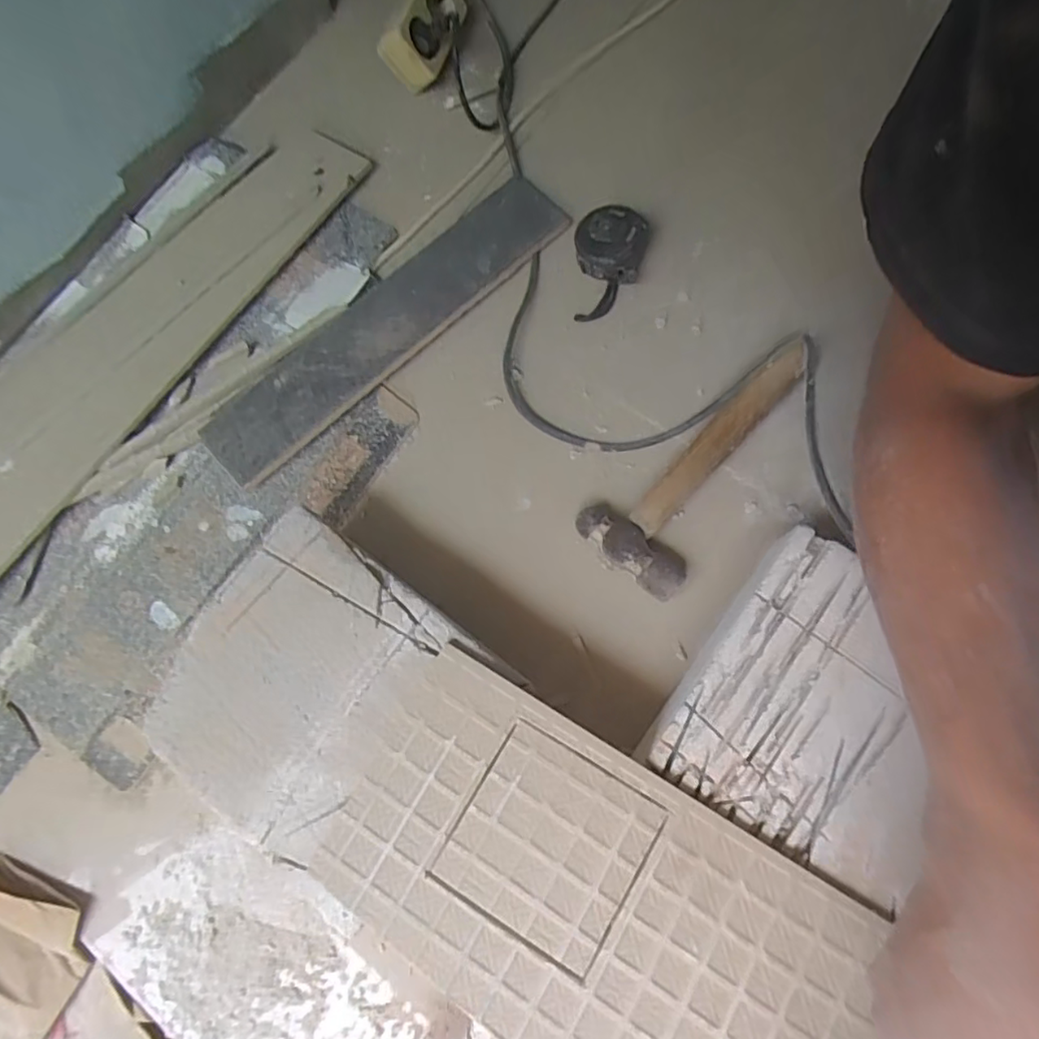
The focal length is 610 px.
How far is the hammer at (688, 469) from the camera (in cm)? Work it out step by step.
Opposite edges: (578, 533), (808, 349)
Physical size parallel to the image plane ≈ 24.8 cm
Size in the image = √((808 - 578)² + (533 - 349)²) = 295 px
Distance from the camera = focal length · physical size / size in the image = 610 · 24.8 / 295 = 51.3 cm
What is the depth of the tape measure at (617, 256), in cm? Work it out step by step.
Opposite edges: (606, 205), (606, 315)
Physical size parallel to the image plane ≈ 10.2 cm
Size in the image = 315 - 205 = 110 px
Distance from the camera = focal length · physical size / size in the image = 610 · 10.2 / 110 = 56.6 cm
